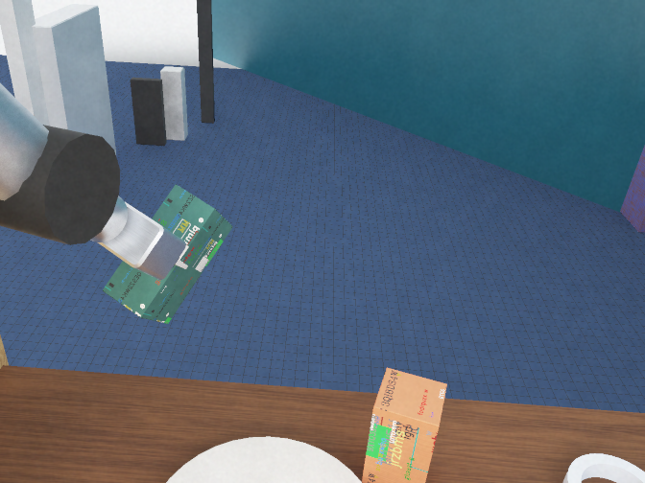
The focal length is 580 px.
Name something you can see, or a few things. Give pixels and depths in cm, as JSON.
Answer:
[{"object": "box", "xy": [196, 256], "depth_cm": 75.8}]

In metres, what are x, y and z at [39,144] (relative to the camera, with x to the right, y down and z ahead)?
(-0.228, -0.079, 0.461)

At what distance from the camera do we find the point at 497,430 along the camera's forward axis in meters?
0.75

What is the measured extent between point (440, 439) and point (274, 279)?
1552mm

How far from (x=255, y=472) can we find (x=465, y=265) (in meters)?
1.89

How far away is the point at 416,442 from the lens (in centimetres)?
60.5

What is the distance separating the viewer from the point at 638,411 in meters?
1.79

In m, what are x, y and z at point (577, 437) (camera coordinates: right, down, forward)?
(0.321, 0.248, 0.754)

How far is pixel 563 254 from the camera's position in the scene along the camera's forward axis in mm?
2561

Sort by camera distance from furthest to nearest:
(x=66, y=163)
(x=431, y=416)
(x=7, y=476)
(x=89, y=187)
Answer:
(x=7, y=476)
(x=431, y=416)
(x=89, y=187)
(x=66, y=163)

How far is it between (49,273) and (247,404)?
1701 millimetres

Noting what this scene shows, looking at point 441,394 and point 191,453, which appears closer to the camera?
point 441,394

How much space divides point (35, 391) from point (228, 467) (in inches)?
11.38

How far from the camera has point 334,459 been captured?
672 millimetres

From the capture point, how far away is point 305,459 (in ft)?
2.21

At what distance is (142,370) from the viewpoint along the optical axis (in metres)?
1.77

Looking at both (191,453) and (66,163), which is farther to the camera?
(191,453)

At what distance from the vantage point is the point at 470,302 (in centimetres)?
220.8
